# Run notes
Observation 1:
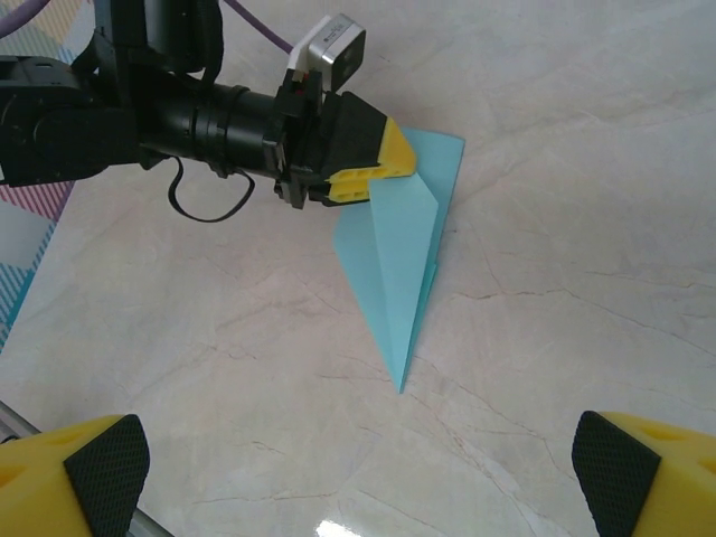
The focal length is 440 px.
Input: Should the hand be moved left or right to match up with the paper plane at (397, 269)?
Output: right
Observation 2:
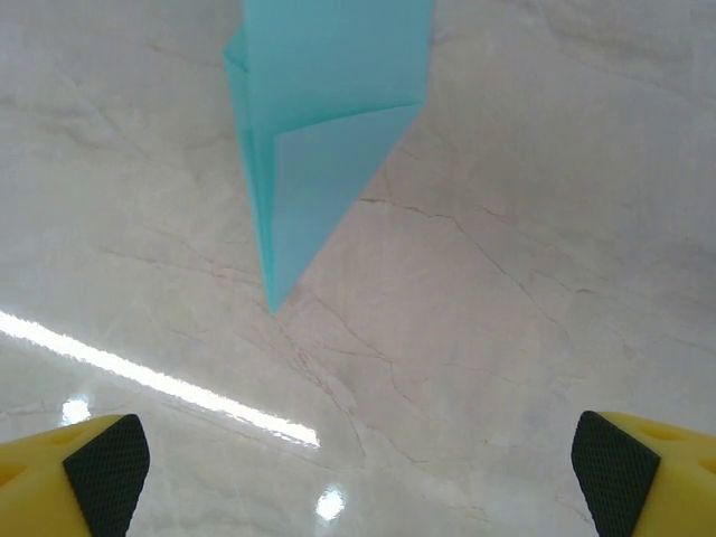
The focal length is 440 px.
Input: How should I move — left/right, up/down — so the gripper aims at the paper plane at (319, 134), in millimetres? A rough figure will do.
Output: left by 19mm / up by 35mm
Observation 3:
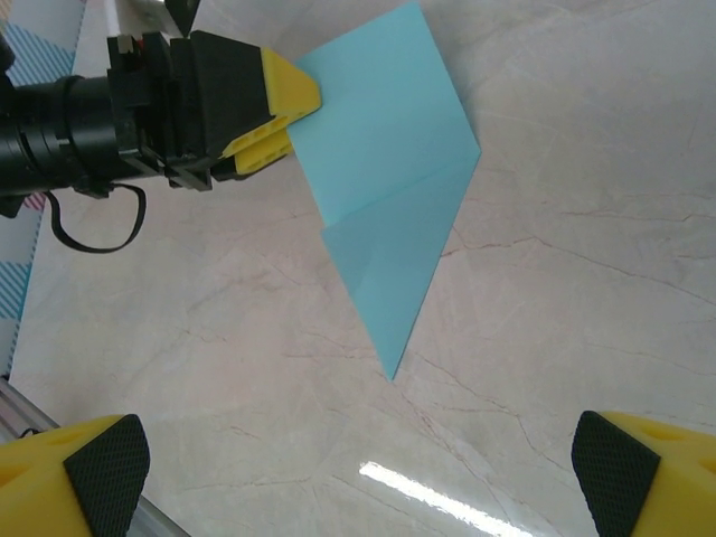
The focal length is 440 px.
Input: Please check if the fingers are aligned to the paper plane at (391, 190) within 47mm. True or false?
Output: true
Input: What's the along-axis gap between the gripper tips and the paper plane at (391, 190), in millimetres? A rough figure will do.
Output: 184mm
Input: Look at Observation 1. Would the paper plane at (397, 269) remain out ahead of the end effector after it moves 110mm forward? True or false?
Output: true
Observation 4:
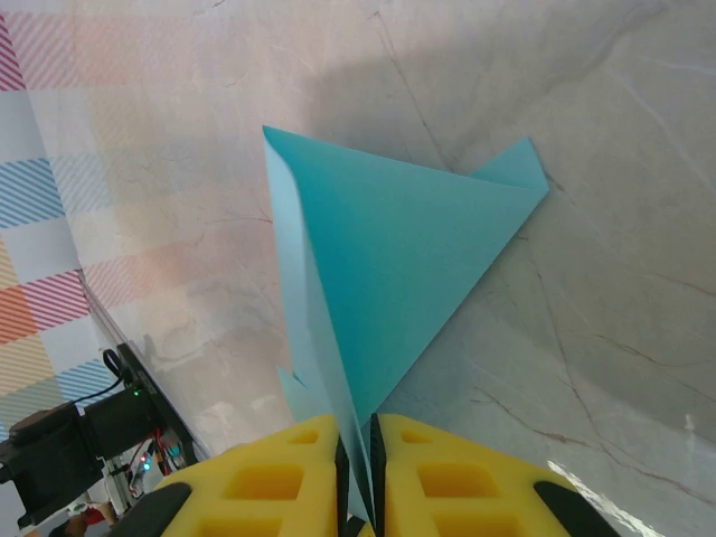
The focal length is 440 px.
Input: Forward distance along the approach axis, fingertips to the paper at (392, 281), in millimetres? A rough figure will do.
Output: 27mm
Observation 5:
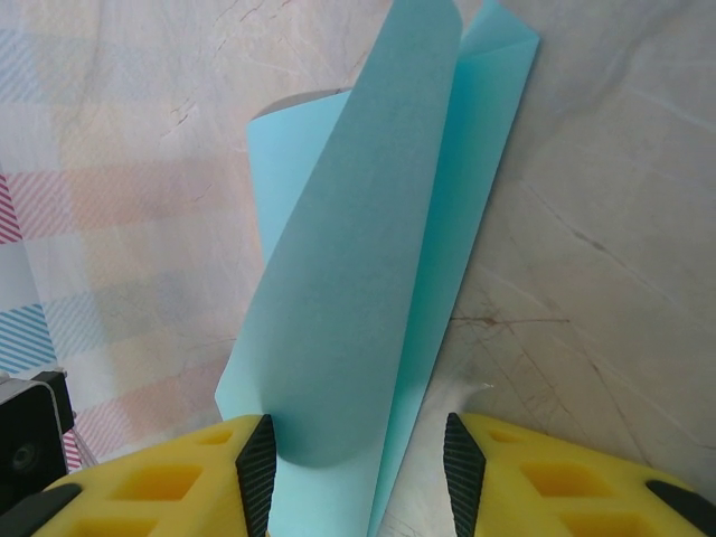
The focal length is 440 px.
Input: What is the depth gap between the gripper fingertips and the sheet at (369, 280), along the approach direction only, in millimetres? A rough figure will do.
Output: 6mm
